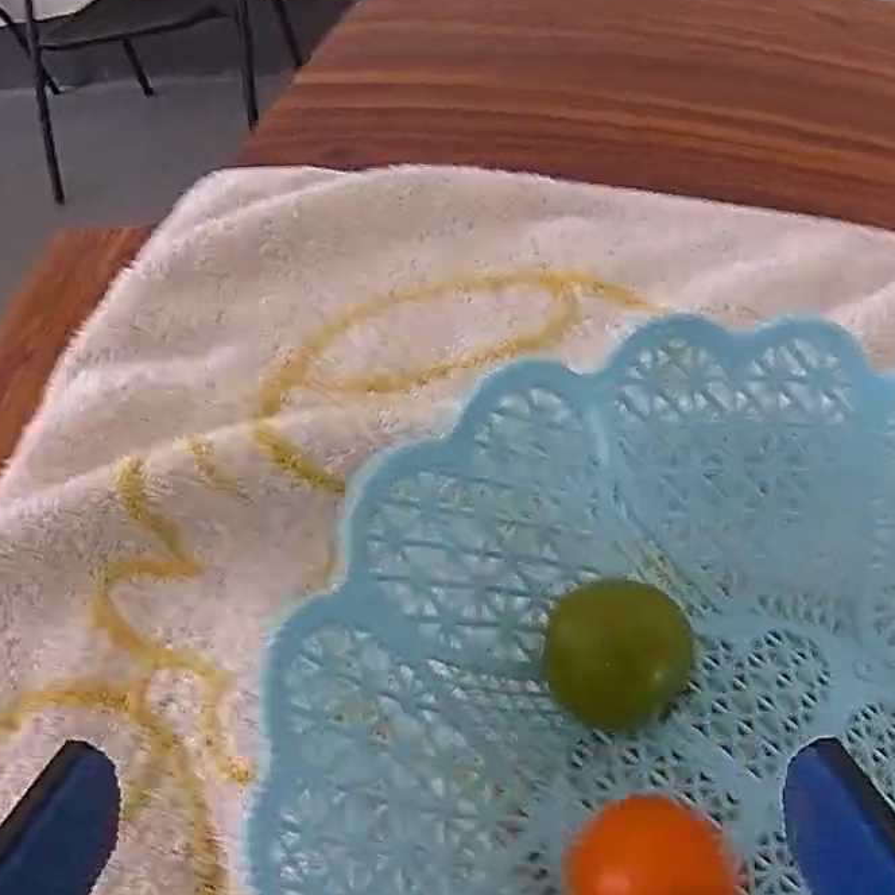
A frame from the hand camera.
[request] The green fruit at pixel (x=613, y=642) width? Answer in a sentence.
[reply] Measured across, the green fruit at pixel (x=613, y=642) comes to 3.4 cm.
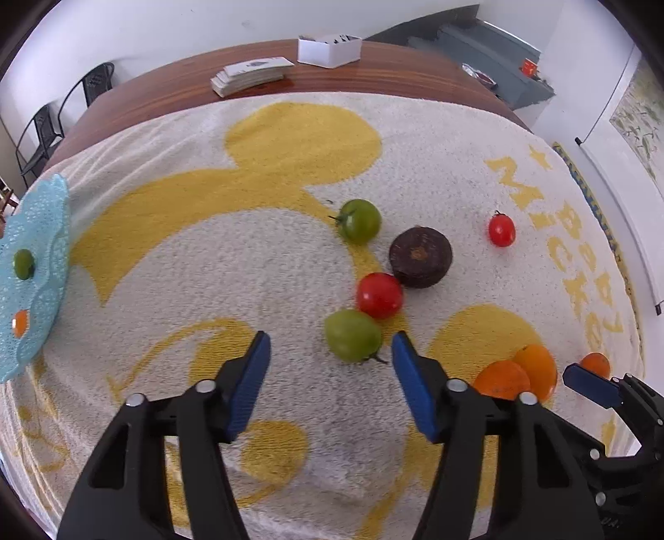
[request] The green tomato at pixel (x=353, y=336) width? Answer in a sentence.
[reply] Measured across, the green tomato at pixel (x=353, y=336) comes to 2.8 cm.
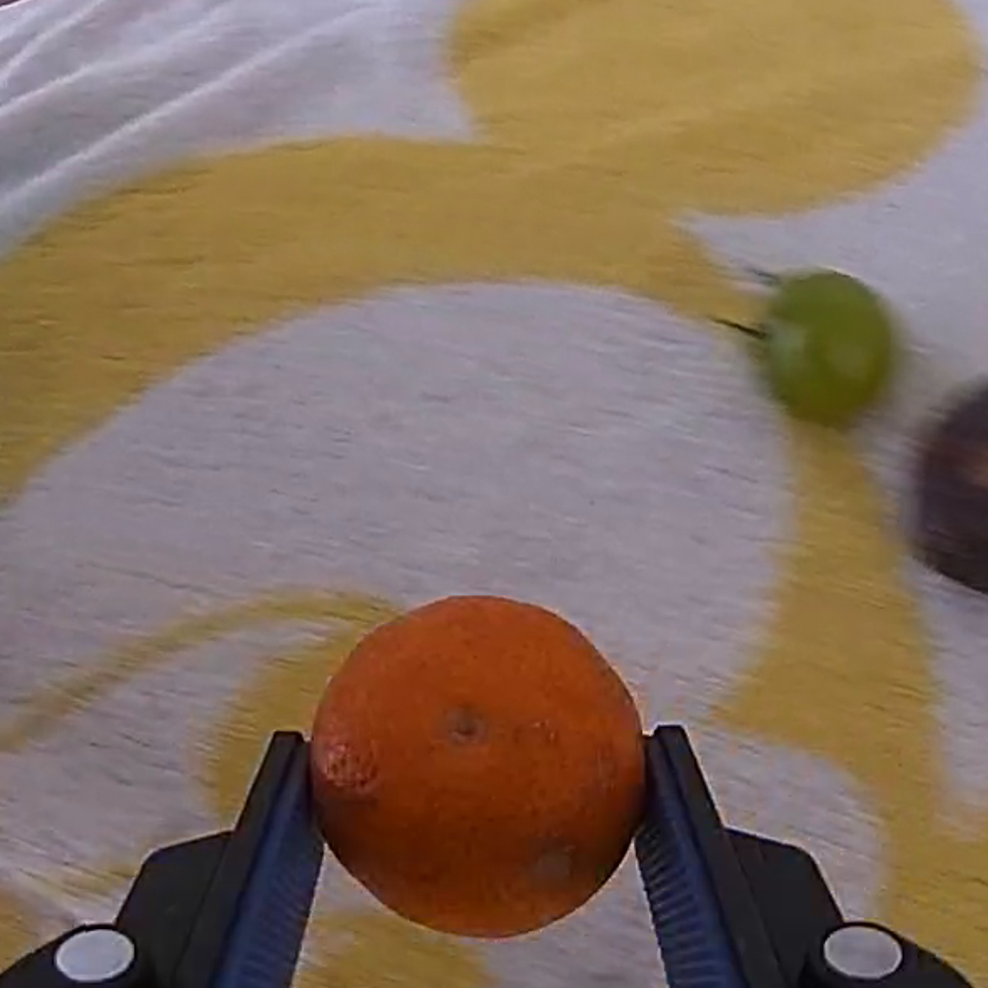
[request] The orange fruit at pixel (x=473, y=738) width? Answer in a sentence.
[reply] Measured across, the orange fruit at pixel (x=473, y=738) comes to 3.5 cm.
